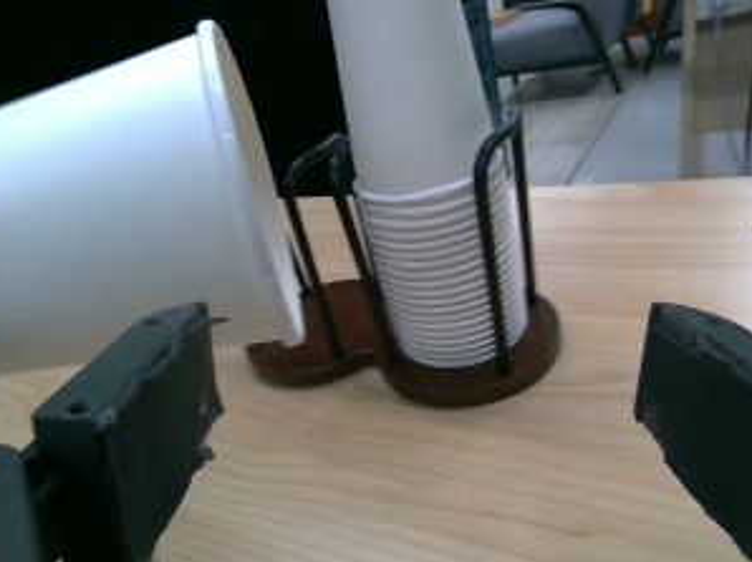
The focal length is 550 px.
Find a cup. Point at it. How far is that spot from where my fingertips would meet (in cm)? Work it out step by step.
Where the fingertips would meet: pixel (425, 344), depth ≈ 11.2 cm
Cup: pixel (64, 238), depth ≈ 10.5 cm
Forward = object depth − fingertip depth = 10.5 − 11.2 = -0.7 cm
Right of the fingertips ≈ -7.0 cm
Down from the fingertips ≈ -2.1 cm
Straight-line distance = √(forward² + right² + down²) = √((-0.7)² + (-7.0)² + (-2.1)²) = 7.3 cm
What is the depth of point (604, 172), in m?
2.117
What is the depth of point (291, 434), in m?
0.299
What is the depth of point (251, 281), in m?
0.113
